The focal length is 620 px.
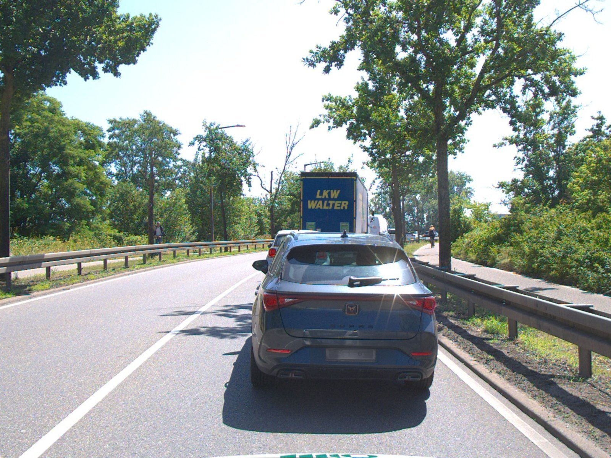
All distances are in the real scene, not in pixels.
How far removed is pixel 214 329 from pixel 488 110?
34.0 feet

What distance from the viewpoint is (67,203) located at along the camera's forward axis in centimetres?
4158

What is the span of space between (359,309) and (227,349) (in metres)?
3.23

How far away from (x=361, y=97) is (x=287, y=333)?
869 inches

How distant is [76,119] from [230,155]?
1413 cm

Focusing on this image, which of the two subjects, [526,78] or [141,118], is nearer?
[526,78]

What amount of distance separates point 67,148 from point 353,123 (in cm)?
2339

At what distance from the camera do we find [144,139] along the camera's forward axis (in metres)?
62.4

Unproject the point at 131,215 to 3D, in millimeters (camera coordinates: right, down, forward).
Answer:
(-14790, -1118, 52111)

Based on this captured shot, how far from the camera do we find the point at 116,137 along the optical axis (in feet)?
212

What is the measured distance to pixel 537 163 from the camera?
939 inches

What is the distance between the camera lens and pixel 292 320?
4.99m

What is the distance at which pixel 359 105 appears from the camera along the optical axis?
26.6 metres

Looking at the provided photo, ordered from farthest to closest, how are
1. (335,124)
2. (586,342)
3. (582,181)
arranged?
1. (335,124)
2. (582,181)
3. (586,342)

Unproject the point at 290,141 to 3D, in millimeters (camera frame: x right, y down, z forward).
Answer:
(-1234, -6917, 50721)

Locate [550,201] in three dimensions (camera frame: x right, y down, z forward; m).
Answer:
(9.66, -1.03, 24.46)

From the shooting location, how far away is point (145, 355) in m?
7.24

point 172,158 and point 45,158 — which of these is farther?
point 172,158

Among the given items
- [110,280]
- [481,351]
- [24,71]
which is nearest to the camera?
[481,351]

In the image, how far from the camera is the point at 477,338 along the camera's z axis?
7.86 metres

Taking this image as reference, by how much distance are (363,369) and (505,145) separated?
21.6 m

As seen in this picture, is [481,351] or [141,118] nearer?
[481,351]

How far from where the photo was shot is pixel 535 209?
22002 mm
